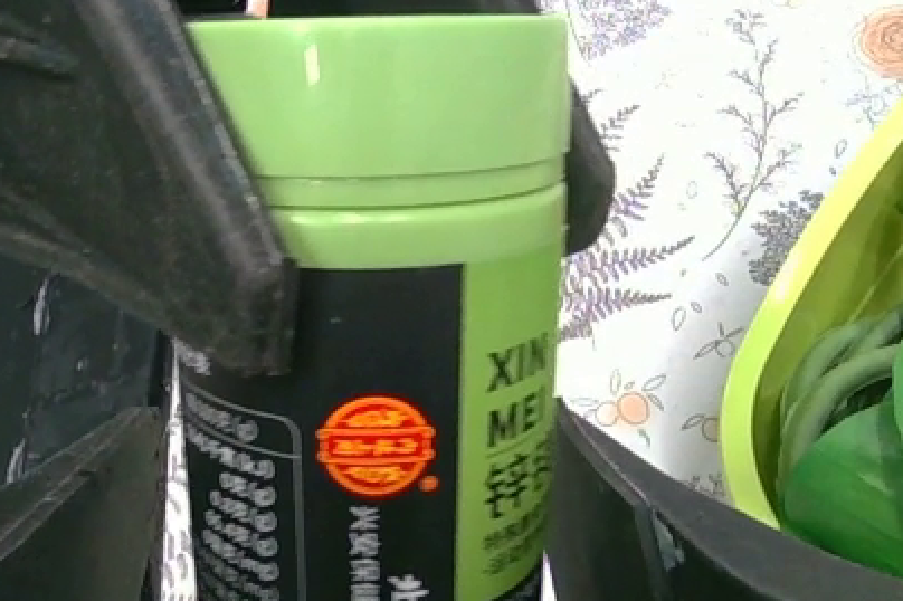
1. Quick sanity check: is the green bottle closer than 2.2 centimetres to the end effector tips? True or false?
False
